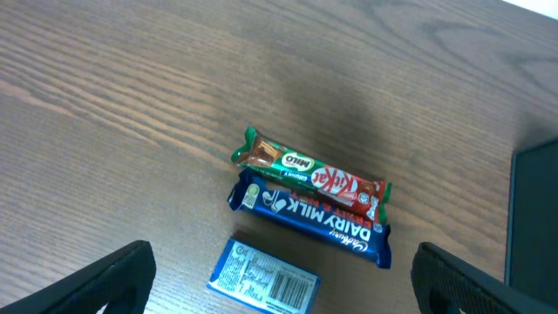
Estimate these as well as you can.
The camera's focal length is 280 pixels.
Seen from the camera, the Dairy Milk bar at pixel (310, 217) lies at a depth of 9.1 inches.
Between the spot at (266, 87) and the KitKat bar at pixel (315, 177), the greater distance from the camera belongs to the spot at (266, 87).
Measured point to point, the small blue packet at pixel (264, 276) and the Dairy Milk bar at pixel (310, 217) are 2.3 inches apart.
